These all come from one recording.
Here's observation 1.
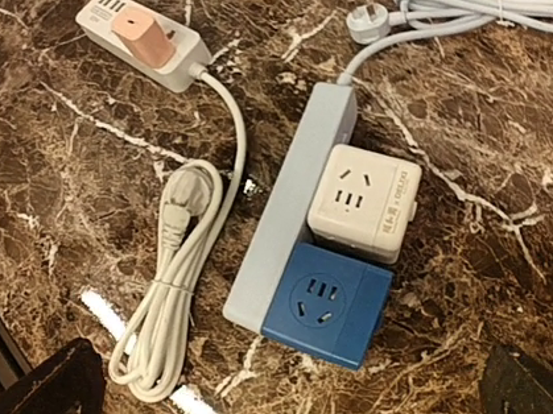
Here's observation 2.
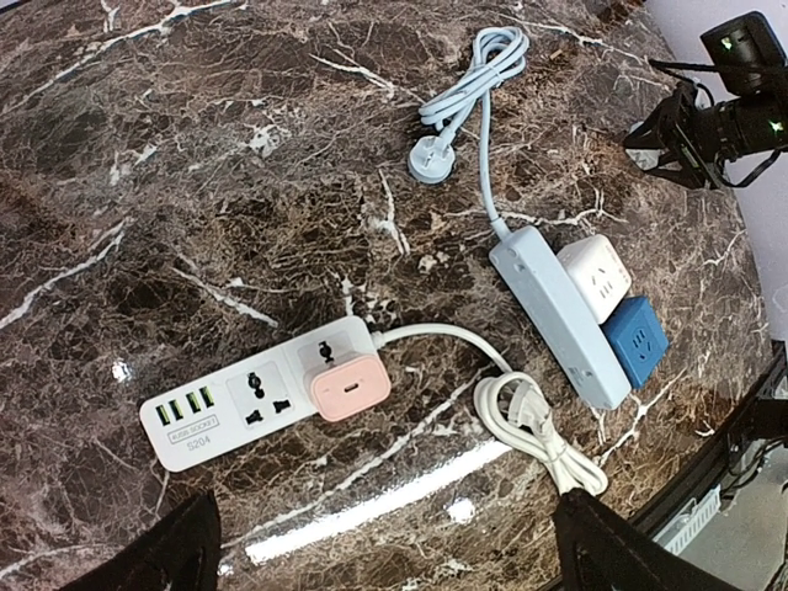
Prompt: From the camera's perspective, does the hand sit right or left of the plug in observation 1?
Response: left

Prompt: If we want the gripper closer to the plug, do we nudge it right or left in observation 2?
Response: right

